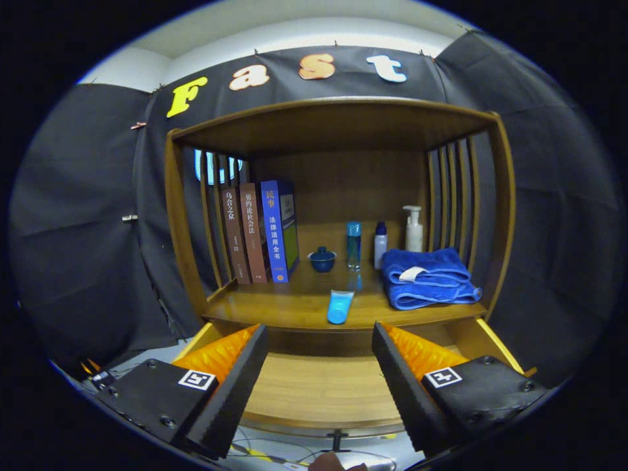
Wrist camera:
What distance separates the light blue squeeze tube at pixel [340, 306] from the camera? Use meters. Number only. 0.347
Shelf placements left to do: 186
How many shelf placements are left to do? 186 placements
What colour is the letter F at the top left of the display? The letter F is yellow.
Depth of the spot at pixel [381, 229] from the viewer? Use meters. Number only. 0.517
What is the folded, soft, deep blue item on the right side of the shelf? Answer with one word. Towel
camera to the small dark blue lidded cup at pixel [322, 260] distance pls
Use meters. Number only. 0.524
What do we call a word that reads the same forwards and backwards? A palindrome
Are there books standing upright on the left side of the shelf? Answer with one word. Yes
